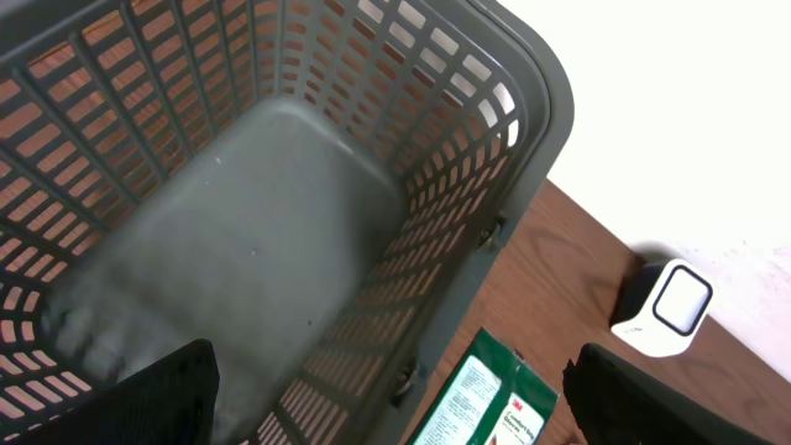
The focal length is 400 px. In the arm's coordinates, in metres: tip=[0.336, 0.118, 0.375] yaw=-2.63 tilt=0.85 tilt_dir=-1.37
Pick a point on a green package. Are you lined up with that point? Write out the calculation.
Green package: pixel (487, 402)
Spot straight below the gripper: (282, 365)
Gap right in the picture ≈ 0.244 m
Gap up in the picture ≈ -0.041 m
Picture right, in the arm's axes = (cos(yaw), sin(yaw)) = (cos(-2.63), sin(-2.63)) = (-0.872, -0.490)
Picture up, in the arm's axes = (-sin(yaw), cos(yaw)) = (0.490, -0.872)
Move = gap right × picture right + gap up × picture up = 0.244 × (-0.872, -0.490) + (-0.041) × (0.490, -0.872) = (-0.233, -0.084) m
New position = tip + move = (0.336, 0.118) + (-0.233, -0.084) = (0.103, 0.034) m
Length of the move = √((-0.233)² + (-0.084)²) = 0.248 m
Lined up (within 0.02 m)? 0.248 ≥ 0.02, so no
